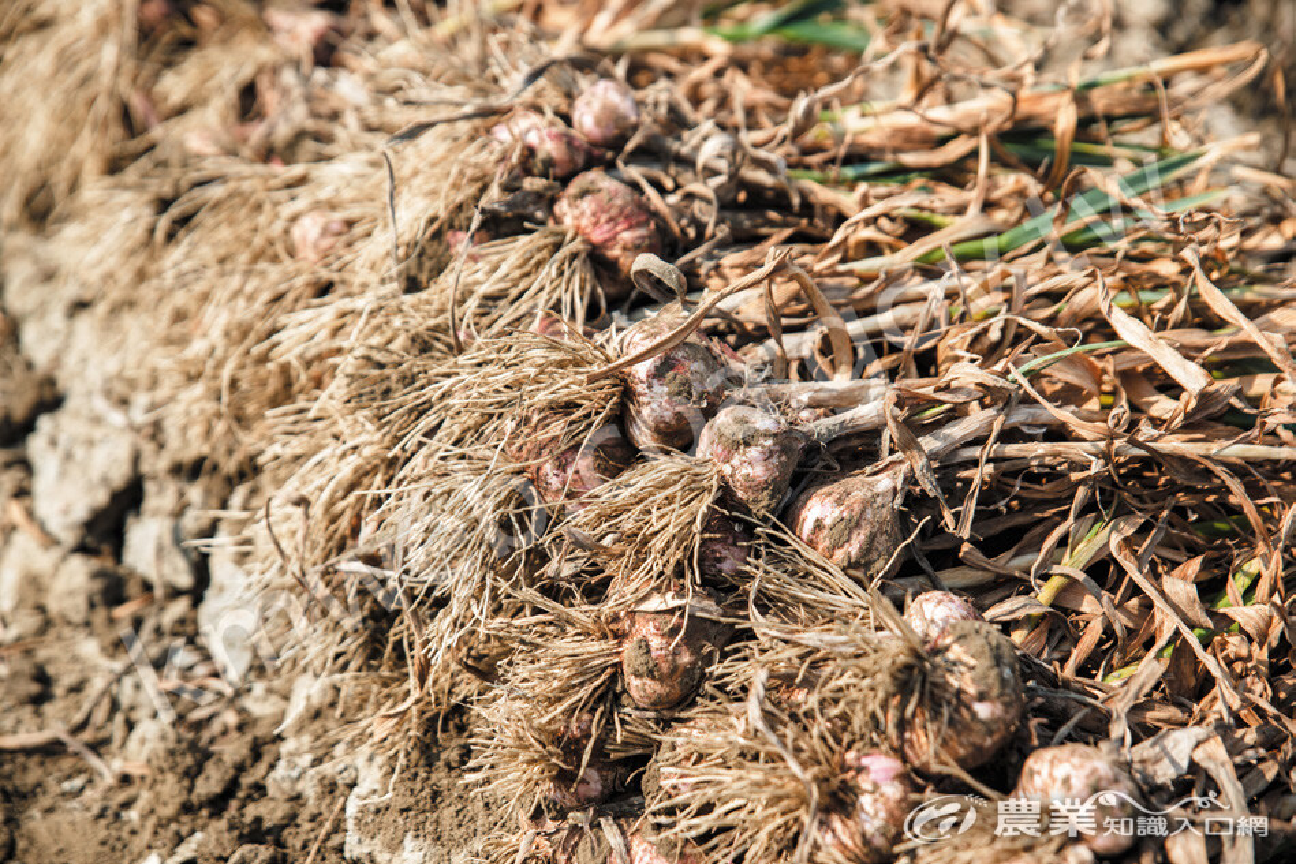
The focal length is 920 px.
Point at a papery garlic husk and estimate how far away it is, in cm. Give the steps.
Location: (964, 699)
Endpoints: (936, 763), (996, 629)
Apparent span = √((996 − 936)² + (763 − 629)²) = 147 px
Physical span ≈ 4.8 cm
Depth = focal length × physical span ÷ apparent span = 920 × 4.8 ÷ 147 = 30.0 cm
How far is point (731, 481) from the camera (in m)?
0.345
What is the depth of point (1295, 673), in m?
0.363
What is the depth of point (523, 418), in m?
0.392
